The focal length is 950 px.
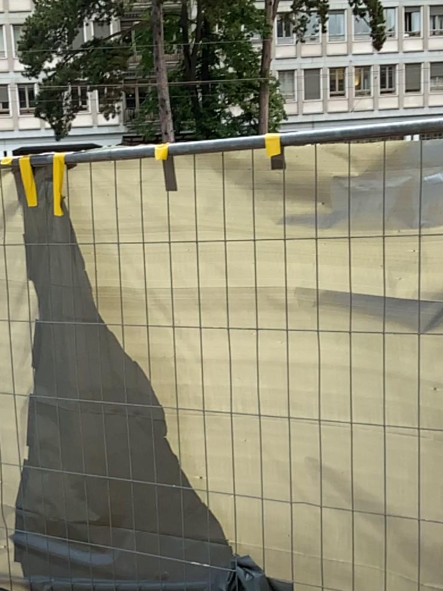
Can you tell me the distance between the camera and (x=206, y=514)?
355 cm

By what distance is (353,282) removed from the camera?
10.2ft

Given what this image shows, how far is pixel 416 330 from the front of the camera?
3.02m

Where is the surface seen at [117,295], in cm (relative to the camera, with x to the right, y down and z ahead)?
(-39, 0, 356)

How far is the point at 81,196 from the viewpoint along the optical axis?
138 inches

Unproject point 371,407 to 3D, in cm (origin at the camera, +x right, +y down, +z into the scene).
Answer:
(50, 37, 319)

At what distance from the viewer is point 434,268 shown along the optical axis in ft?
9.59

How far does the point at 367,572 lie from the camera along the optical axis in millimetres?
3277

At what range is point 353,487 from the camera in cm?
329

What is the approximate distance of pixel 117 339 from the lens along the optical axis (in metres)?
3.60

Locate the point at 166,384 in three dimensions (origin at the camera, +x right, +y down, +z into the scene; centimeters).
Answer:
(-21, 34, 358)

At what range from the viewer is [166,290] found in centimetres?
347
